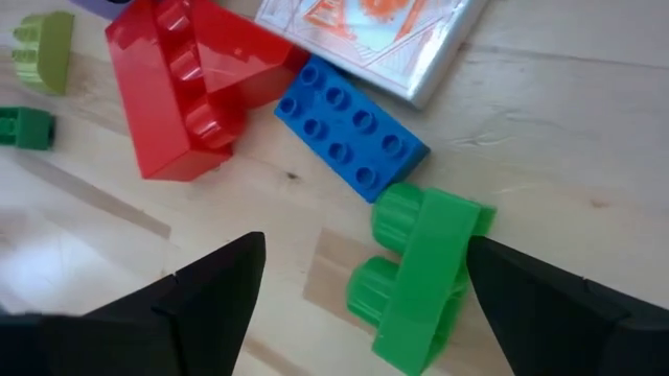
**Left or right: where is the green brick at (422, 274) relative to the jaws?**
right

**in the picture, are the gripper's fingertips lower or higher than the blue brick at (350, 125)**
lower

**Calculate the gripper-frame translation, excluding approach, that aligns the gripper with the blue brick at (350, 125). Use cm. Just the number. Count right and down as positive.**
(-0.4, -3.1)

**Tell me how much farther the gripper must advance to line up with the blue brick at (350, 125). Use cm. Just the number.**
4.4

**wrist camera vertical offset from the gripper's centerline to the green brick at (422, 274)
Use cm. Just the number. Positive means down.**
1.3

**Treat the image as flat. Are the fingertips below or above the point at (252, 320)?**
above

